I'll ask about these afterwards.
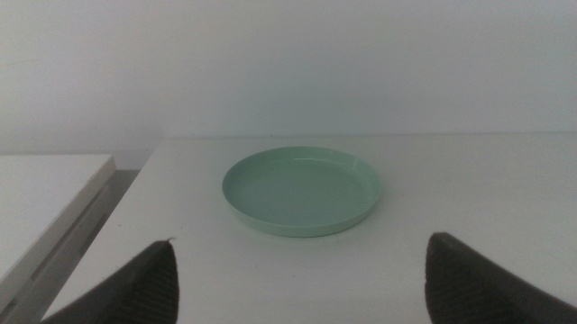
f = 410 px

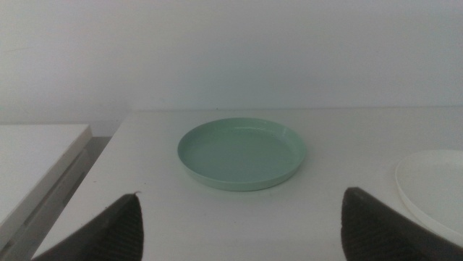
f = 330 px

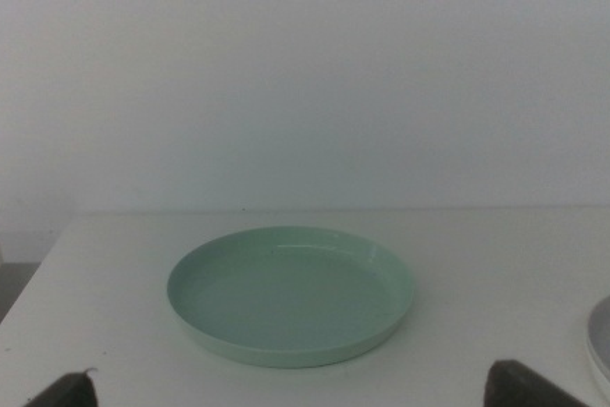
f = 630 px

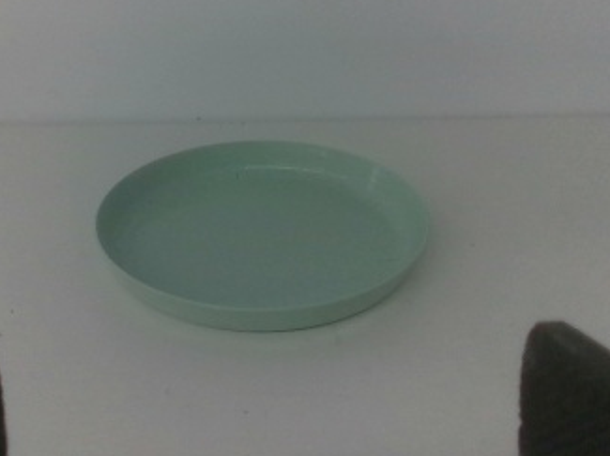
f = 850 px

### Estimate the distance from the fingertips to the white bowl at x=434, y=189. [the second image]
Estimated at 37.1 centimeters.

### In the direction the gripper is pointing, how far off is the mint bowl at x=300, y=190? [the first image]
33.6 centimeters or so.

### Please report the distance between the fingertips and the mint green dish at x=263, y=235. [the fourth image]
Around 36.1 centimeters, I'd say.

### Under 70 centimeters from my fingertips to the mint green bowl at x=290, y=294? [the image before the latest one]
Yes

